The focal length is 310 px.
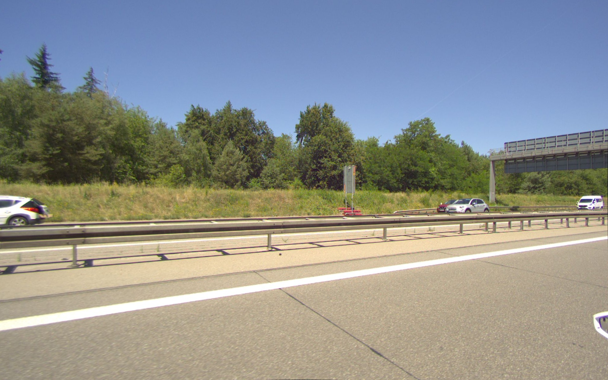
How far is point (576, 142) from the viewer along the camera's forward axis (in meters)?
39.1

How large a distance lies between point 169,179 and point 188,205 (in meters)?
19.1

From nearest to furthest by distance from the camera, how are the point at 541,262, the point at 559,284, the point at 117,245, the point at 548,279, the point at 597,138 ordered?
the point at 559,284
the point at 548,279
the point at 541,262
the point at 117,245
the point at 597,138

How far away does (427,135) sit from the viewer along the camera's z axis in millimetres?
57252

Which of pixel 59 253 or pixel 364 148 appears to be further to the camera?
pixel 364 148

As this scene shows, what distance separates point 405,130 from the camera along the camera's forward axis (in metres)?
56.6

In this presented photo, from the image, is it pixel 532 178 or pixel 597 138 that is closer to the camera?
pixel 597 138

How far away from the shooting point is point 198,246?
7771 millimetres

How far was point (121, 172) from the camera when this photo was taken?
41446mm

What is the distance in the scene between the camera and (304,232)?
10.9m

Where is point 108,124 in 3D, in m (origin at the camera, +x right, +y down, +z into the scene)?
(-25.00, -8.23, 39.42)

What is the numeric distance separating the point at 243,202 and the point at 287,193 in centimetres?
522

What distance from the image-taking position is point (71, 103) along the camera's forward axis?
33181 millimetres

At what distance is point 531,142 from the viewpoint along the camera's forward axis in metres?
43.5

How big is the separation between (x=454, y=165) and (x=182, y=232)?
193 ft

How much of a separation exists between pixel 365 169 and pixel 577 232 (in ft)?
129

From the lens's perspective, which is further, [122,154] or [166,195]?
[122,154]

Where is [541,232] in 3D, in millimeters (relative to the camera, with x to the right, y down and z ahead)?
(8729, 1429, 11592)

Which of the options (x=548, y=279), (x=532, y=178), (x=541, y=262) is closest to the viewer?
(x=548, y=279)

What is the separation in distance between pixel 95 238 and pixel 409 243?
7220 millimetres

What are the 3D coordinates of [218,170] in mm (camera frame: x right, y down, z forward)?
(-13932, -3269, 49417)

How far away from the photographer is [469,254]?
7.18 meters

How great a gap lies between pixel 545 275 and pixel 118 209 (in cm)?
2511
